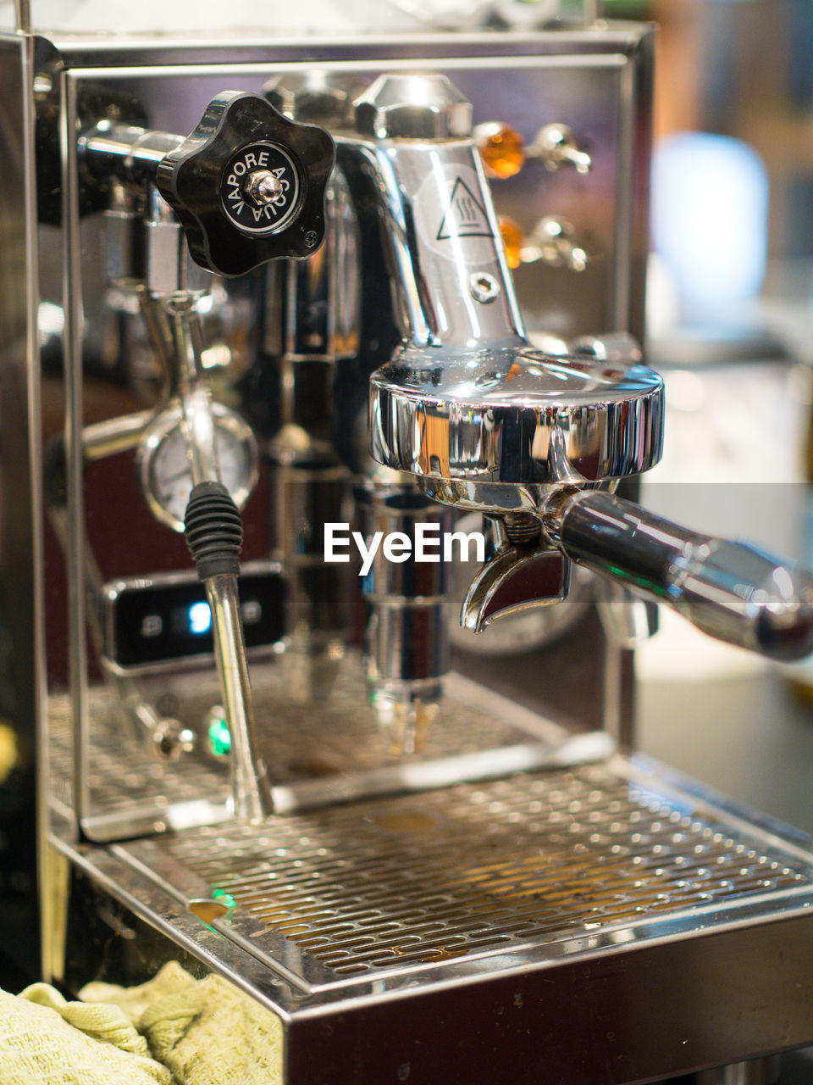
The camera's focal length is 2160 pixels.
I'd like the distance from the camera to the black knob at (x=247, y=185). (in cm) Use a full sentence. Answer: The distance from the camera to the black knob at (x=247, y=185) comes out to 64.9 centimetres.
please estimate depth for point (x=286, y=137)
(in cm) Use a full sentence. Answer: The distance from the camera to point (x=286, y=137) comes out to 65.5 centimetres.
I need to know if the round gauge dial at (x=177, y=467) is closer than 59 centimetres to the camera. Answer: No
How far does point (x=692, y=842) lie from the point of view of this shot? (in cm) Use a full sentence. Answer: Seen from the camera, point (x=692, y=842) lies at a depth of 77.4 centimetres.
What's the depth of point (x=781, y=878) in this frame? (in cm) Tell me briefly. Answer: Along the camera's viewing axis, point (x=781, y=878) is 73.8 centimetres out.
